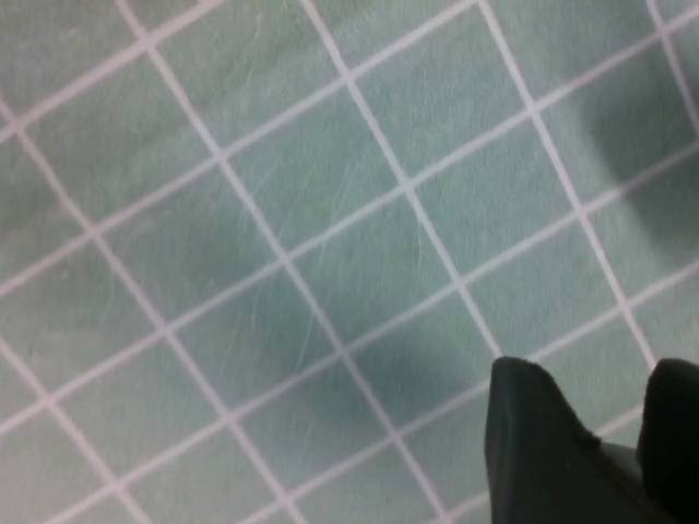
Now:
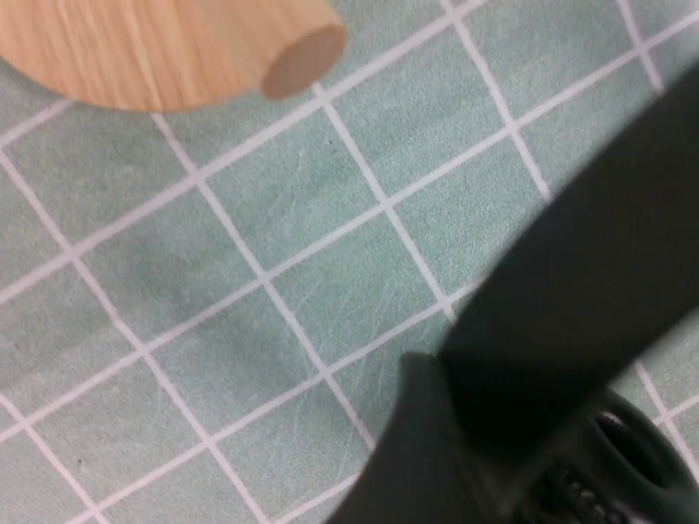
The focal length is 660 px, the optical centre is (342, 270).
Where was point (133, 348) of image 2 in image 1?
[83, 230]
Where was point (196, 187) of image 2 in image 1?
[145, 53]
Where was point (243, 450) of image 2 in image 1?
[200, 338]
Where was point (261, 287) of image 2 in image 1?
[217, 166]
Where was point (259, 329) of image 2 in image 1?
[216, 211]
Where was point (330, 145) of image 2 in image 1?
[289, 10]
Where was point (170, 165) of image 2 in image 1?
[118, 28]
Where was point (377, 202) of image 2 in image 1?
[339, 74]
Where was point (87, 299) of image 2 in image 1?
[33, 176]
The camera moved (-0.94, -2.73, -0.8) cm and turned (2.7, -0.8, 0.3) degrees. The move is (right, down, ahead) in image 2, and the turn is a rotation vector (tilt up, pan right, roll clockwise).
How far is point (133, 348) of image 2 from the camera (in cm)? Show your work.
In image 1: (83, 230)
Lens distortion: small
Without the rotation = (83, 230) rotated by (-2.7, 0.8, -0.3) degrees = (94, 263)
Disparity in y = 263 - 348 = -85 px
Pixels from centre = 263 - 270 = -7 px
Depth = (focal length * move down - pixels from centre * move ahead) / disparity = (660 * (-2.73) - (-7) * (-0.8)) / (-85) = (-1801.8 - 5.6) / (-85) = -1807.4 / (-85) = 21.3 cm
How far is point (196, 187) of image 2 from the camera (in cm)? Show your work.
In image 1: (145, 53)
Lens distortion: small
Without the rotation = (145, 53) rotated by (-2.7, 0.8, -0.3) degrees = (157, 89)
Disparity in y = 89 - 187 = -98 px
Pixels from centre = 89 - 270 = -181 px
Depth = (focal length * move down - pixels from centre * move ahead) / disparity = (660 * (-2.73) - (-181) * (-0.8)) / (-98) = (-1801.8 - 144.8) / (-98) = -1946.6 / (-98) = 19.9 cm
